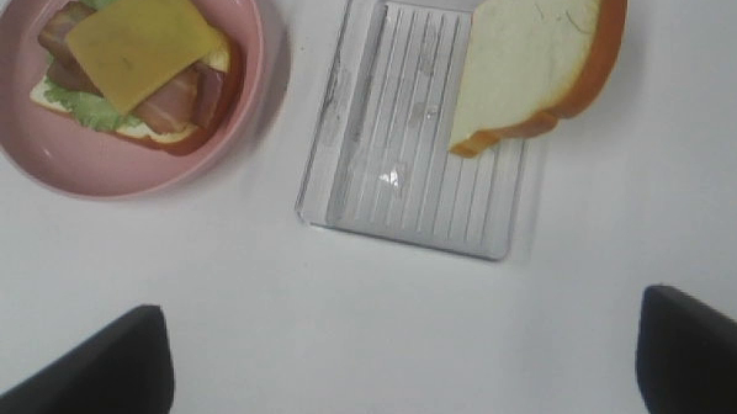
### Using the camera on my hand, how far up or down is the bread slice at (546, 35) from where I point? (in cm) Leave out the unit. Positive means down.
-2.3

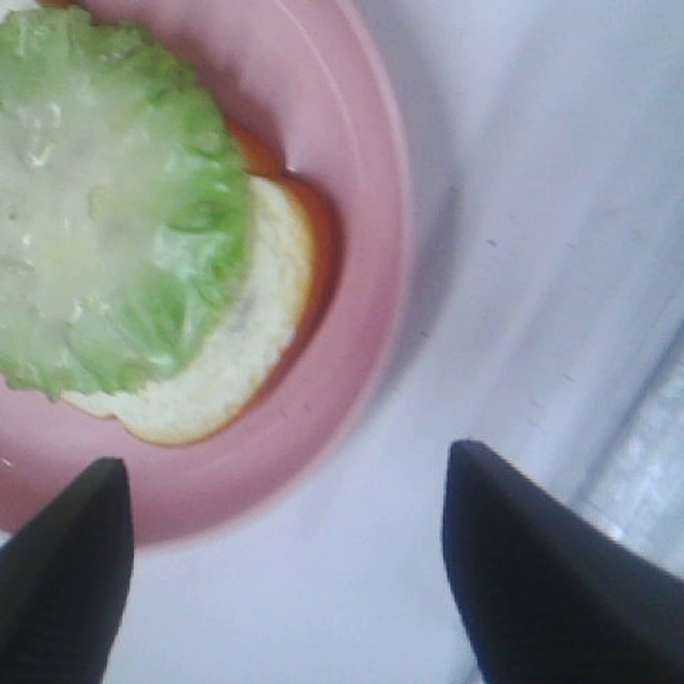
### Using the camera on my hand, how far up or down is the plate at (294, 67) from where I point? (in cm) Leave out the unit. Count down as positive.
-6.6

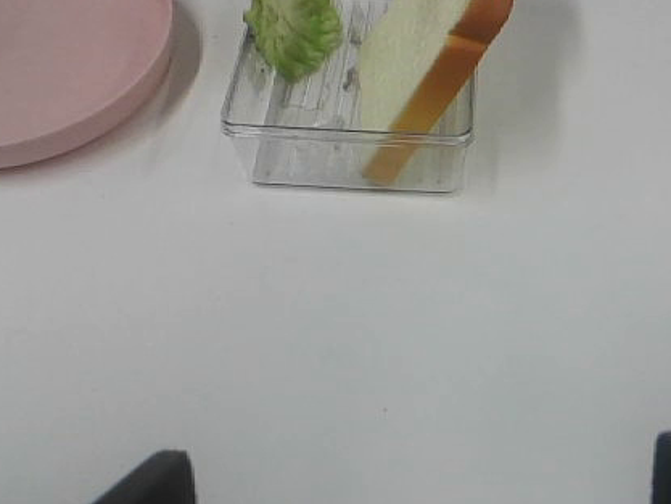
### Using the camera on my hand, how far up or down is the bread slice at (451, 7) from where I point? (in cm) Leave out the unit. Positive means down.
-6.0

